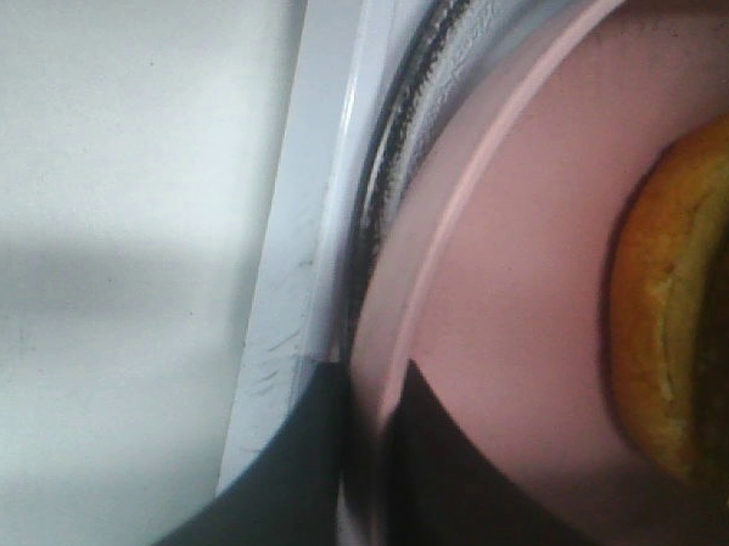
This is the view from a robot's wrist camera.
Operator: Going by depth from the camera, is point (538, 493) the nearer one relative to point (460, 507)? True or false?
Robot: False.
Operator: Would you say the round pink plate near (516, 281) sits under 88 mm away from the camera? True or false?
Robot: False.
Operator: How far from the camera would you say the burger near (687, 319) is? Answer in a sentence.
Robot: From the lens, the burger near (687, 319) is about 150 mm away.
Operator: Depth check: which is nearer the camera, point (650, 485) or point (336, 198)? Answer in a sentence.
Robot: For point (650, 485) versus point (336, 198), closer to the camera is point (336, 198).
